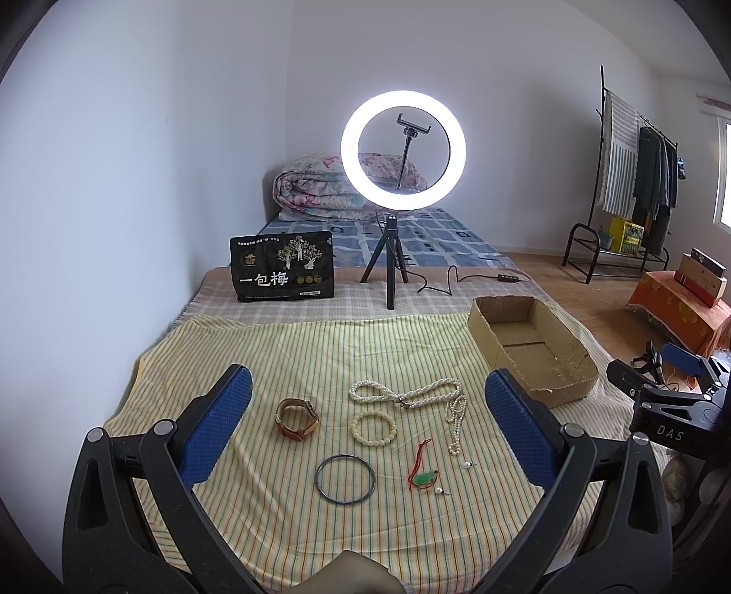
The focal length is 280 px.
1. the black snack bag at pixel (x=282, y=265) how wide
Close to 15 centimetres.
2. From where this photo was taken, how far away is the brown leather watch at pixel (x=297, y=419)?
35 centimetres from the camera.
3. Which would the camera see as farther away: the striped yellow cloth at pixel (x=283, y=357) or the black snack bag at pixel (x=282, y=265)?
The black snack bag is the more distant one.
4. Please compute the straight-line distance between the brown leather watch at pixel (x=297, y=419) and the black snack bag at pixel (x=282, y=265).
That's roughly 36 centimetres.
